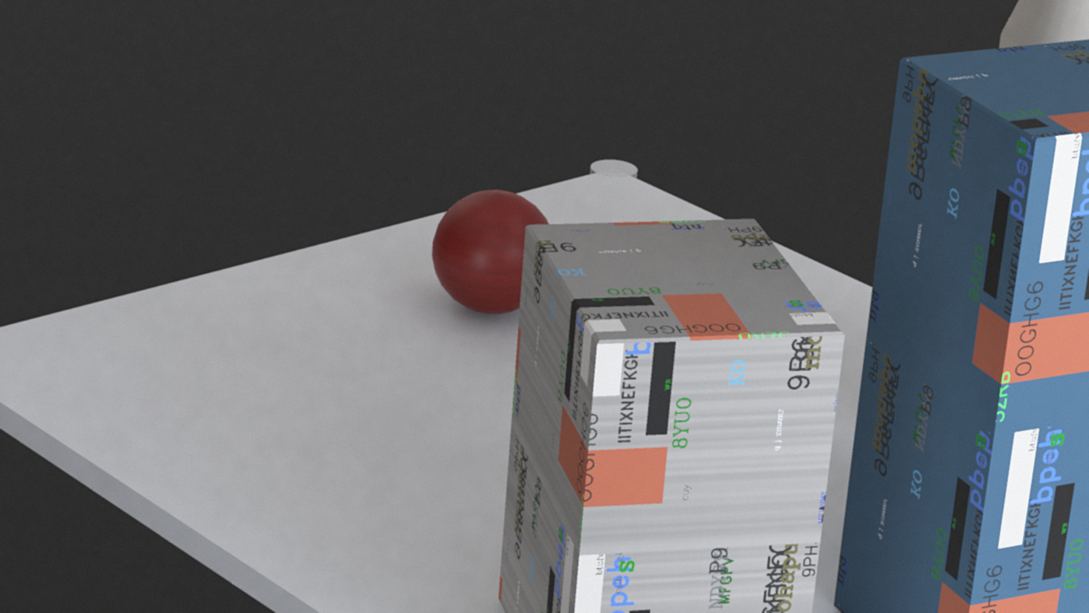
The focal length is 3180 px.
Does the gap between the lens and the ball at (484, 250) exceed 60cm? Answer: yes
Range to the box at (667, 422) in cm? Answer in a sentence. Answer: The distance between the camera and the box at (667, 422) comes out to 81.5cm.
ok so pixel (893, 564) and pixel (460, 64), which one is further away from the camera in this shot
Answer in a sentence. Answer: In terms of distance to the camera, between pixel (893, 564) and pixel (460, 64) the larger belongs to pixel (460, 64).
